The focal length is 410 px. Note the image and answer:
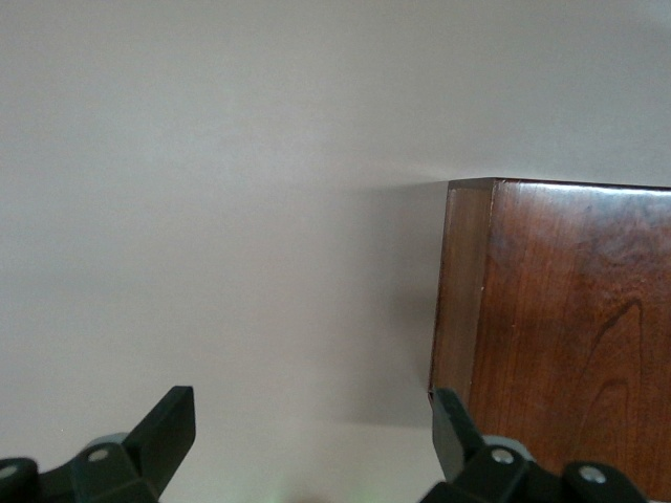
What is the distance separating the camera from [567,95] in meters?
0.588

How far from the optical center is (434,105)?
60.1cm

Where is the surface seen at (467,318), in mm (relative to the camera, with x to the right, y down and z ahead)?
(149, 72, 472)

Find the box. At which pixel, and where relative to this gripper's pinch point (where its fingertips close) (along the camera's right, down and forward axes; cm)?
[566,346], offset (25.3, 3.4, 26.5)

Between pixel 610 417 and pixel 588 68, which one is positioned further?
pixel 588 68

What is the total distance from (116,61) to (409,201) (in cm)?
49.7

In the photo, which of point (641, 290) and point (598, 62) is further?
point (598, 62)

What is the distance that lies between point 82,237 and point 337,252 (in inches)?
16.62

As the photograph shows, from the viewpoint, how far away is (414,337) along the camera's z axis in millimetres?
661

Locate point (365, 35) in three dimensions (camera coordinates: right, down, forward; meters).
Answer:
(0.039, -0.323, 0.590)

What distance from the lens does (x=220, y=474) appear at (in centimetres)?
72.4

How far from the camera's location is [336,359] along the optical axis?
675mm

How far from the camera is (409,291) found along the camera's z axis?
64.9 cm

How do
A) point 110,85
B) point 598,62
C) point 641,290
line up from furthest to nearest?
1. point 110,85
2. point 598,62
3. point 641,290

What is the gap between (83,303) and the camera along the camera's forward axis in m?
0.685

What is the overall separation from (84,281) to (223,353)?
264 mm

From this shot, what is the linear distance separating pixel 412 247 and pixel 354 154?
0.169m

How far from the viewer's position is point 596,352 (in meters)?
0.428
